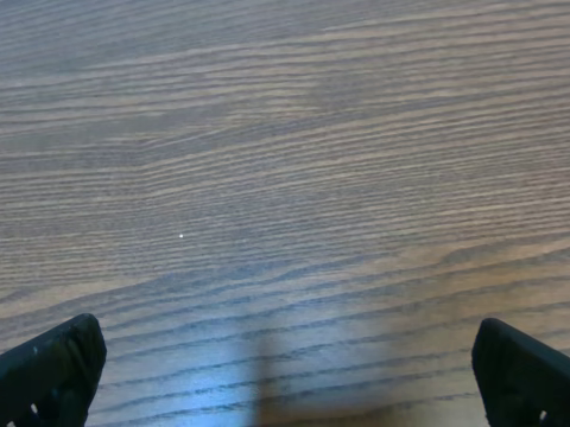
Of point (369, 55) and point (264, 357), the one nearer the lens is point (264, 357).
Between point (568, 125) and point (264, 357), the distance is 20.6 cm.
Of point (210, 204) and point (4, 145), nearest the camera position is point (210, 204).
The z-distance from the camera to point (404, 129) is 22.6 cm.
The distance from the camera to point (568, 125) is 21.4 cm.
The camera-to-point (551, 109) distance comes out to 21.9 cm.
